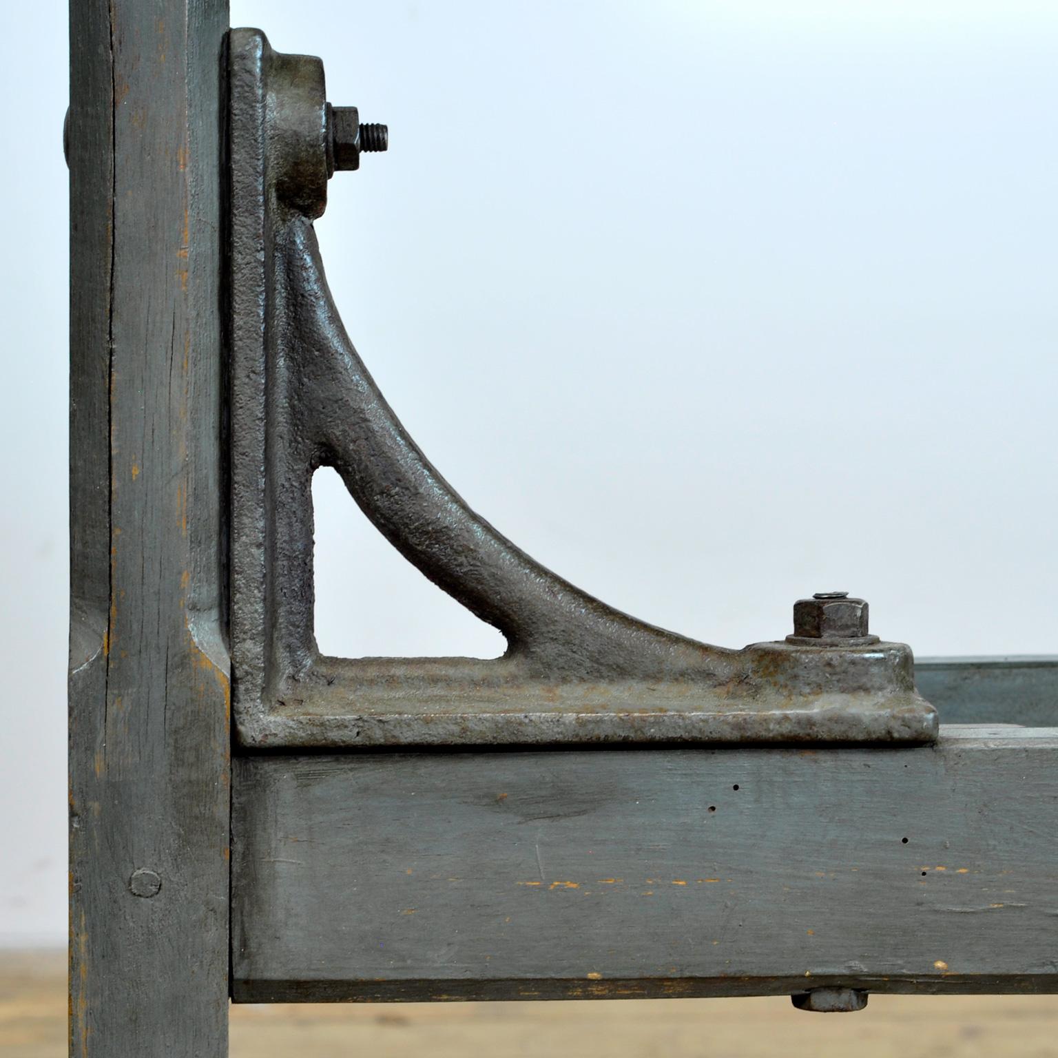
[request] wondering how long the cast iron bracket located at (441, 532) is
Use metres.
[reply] 0.246 m
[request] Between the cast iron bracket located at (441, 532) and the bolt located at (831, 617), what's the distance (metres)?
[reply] 0.109 m
